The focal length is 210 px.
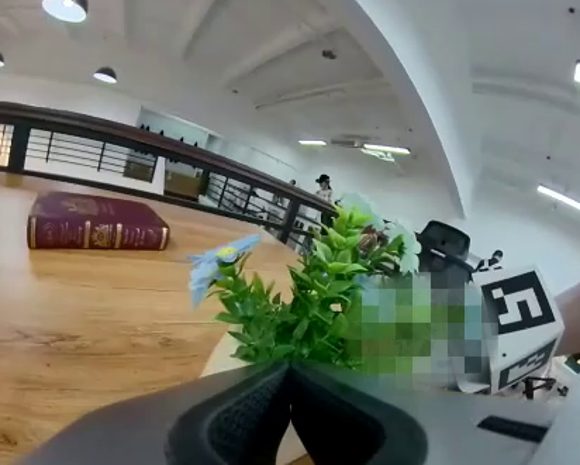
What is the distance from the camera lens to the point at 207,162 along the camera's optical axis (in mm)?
824

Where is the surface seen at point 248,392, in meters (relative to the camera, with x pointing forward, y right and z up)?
(0.065, -0.016, -0.059)

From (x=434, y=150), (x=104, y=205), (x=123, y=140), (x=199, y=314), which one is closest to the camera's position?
(x=199, y=314)

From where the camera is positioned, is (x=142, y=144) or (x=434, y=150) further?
(x=434, y=150)

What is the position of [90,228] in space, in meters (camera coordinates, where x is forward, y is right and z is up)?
(0.235, -0.280, 0.012)

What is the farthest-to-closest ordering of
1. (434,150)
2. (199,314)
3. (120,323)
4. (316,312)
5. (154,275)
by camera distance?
(434,150), (154,275), (199,314), (120,323), (316,312)

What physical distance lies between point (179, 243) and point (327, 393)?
422 millimetres

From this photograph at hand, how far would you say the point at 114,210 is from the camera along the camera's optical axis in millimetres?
307

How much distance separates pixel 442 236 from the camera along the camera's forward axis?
1124 mm

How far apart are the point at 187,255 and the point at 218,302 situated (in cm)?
14.7

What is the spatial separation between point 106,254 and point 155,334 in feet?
0.577

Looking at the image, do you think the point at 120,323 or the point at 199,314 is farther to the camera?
the point at 199,314

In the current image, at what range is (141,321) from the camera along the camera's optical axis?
17.5cm

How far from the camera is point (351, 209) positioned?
0.429 ft

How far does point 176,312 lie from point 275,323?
16.0 cm

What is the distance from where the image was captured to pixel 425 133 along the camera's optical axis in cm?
193.7

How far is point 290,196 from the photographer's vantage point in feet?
3.685

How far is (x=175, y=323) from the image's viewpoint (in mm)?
195

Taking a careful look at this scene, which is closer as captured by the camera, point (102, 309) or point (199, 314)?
point (102, 309)

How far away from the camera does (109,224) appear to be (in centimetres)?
25.9

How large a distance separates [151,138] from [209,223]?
1.303 ft

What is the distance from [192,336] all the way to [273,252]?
1.449 ft

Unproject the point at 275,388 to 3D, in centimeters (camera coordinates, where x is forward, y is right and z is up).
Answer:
(7.9, -0.7, -6.8)
